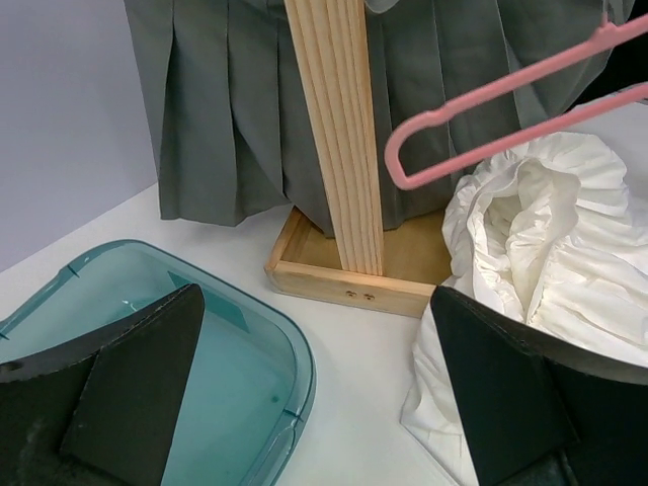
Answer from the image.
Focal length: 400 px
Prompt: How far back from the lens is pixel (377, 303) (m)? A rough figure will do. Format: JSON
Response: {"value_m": 0.46}

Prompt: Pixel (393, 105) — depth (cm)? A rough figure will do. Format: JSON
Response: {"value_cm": 39}

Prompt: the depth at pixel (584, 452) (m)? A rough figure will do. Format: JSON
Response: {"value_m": 0.07}

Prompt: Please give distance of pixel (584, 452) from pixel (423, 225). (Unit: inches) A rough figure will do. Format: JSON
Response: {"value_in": 19}

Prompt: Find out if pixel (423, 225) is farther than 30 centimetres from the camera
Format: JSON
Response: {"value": true}

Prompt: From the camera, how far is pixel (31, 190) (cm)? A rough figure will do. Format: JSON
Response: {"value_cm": 60}

